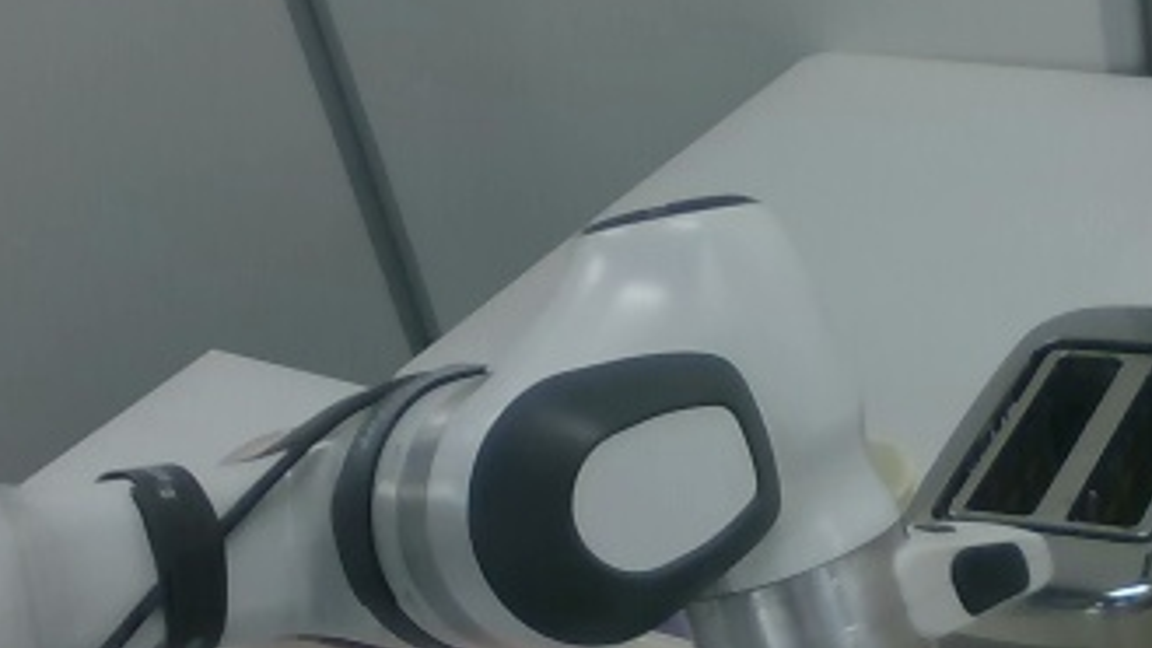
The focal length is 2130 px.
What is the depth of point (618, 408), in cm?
66.4
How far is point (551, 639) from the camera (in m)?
0.667
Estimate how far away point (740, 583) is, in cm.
73.8
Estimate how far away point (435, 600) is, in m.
0.686
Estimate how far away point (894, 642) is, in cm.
73.8
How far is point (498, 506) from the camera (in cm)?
65.1
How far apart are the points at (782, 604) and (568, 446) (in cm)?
11.2
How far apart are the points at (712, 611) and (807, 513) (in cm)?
4.9
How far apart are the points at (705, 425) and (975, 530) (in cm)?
13.5
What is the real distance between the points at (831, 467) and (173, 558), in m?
0.221
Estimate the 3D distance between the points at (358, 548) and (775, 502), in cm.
14.0
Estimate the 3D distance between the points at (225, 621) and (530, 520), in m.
0.128
